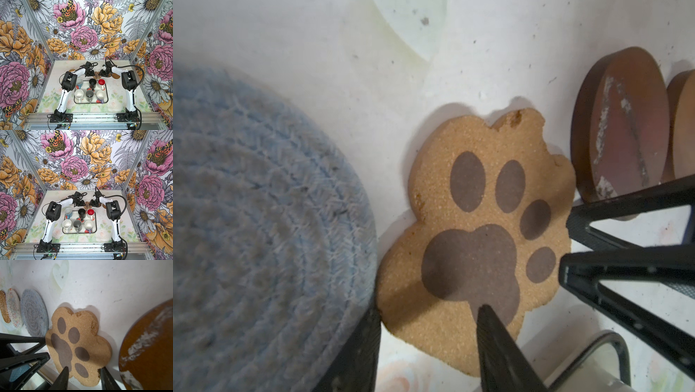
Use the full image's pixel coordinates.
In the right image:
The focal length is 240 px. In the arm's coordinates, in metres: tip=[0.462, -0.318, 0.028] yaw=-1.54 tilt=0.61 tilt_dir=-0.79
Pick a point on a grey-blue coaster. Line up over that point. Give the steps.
Grey-blue coaster: at (211, 220)
Where the gripper would land: (421, 314)
Gap right in the picture: about -0.066 m
Gap up in the picture: about 0.044 m
Picture right, in the arm's axes = (cos(yaw), sin(yaw)) = (cos(-1.54), sin(-1.54)) = (0.031, -1.000)
Picture up, in the arm's axes = (-sin(yaw), cos(yaw)) = (1.000, 0.031)
Move = gap right * picture right + gap up * picture up = -0.066 * (0.031, -1.000) + 0.044 * (1.000, 0.031) = (0.042, 0.067) m
New position = tip + move = (0.462, -0.318) + (0.042, 0.067) = (0.504, -0.251) m
Distance to move = sqrt(0.042^2 + 0.067^2) = 0.079 m
Lined up before moving (within 0.02 m)? 0.079 >= 0.02, so no
